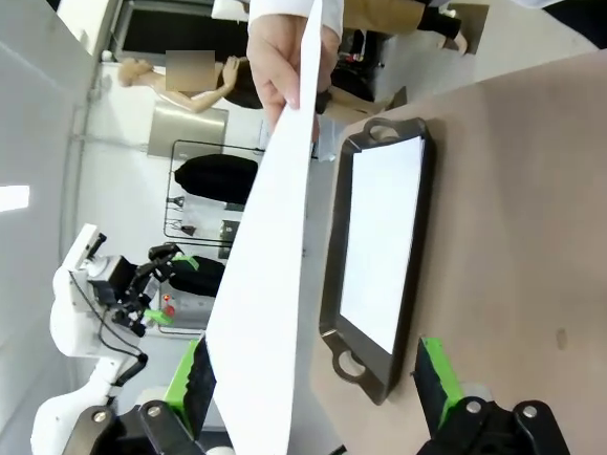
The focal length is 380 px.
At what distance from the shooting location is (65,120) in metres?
2.61

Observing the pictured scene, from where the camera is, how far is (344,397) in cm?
65.6

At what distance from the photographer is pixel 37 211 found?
2.42 metres

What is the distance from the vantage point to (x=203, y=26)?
3.52 m

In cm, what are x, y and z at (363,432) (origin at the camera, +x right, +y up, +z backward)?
(10.0, -34.1, -57.0)

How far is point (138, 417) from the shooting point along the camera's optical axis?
0.09 m

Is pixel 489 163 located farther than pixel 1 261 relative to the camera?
No

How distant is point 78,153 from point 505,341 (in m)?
3.63

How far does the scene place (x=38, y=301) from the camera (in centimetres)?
255.8

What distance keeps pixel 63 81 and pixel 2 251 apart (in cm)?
134.7

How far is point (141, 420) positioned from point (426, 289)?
359 mm

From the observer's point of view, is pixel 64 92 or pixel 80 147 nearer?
pixel 64 92

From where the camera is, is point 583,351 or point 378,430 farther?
point 378,430

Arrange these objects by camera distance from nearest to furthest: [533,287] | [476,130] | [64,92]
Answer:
[533,287], [476,130], [64,92]

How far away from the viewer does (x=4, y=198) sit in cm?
192.1

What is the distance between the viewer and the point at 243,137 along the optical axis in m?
3.50

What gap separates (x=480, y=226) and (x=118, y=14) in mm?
4113

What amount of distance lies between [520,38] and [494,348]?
131.5cm

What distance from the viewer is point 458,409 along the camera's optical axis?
8.5cm

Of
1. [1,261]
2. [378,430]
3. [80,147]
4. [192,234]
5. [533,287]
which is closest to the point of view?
[533,287]

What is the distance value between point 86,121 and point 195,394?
3741mm

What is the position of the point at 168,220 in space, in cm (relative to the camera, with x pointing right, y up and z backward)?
(-137.0, 7.1, -371.6)

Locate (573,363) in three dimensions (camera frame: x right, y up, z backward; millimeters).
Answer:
(189, -94, -208)
